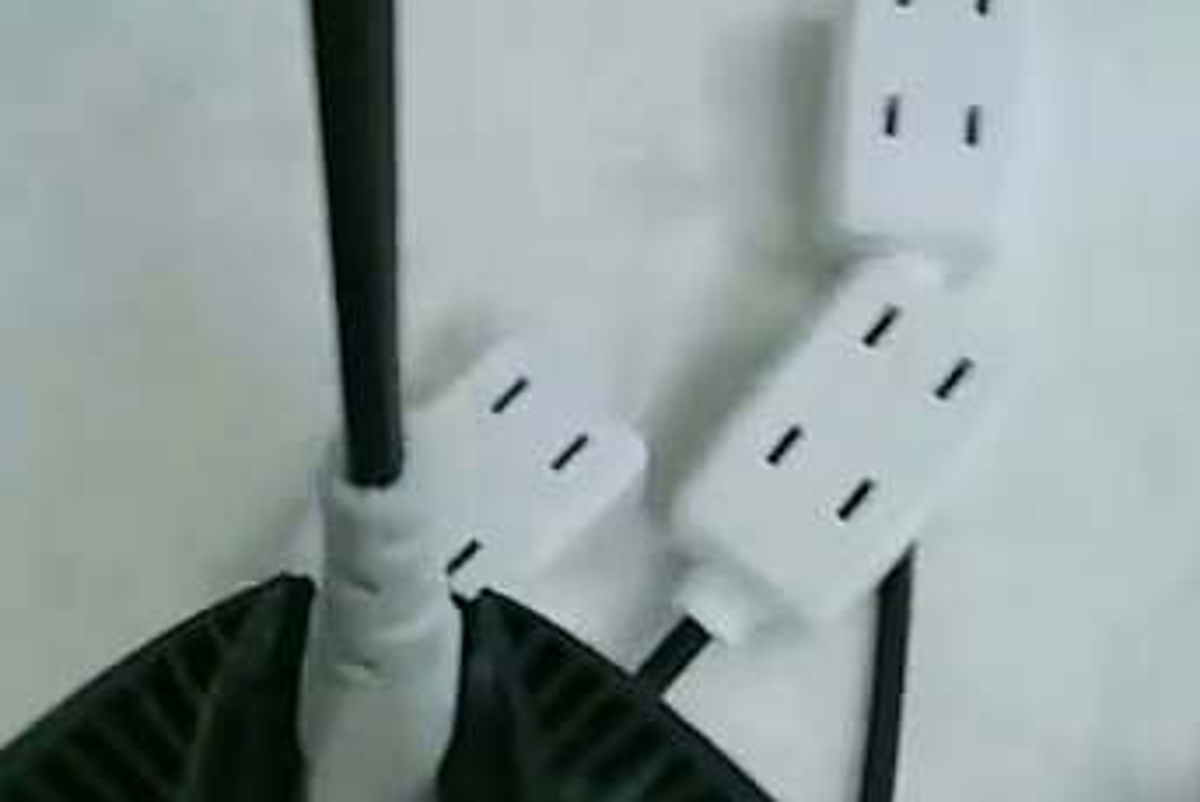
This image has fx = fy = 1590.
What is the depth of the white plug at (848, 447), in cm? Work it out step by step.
Physical size ~ 6.1 cm
Opposite edges: (700, 622), (968, 308)
Size in pixels = sqrt((968 - 700)**2 + (622 - 308)**2) = 413 px
Distance from the camera = focal length * physical size / size in pixels = 1590 * 6.1 / 413 = 23.5 cm
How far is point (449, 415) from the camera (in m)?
0.24
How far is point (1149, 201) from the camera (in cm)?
25.0
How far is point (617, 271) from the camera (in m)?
0.26
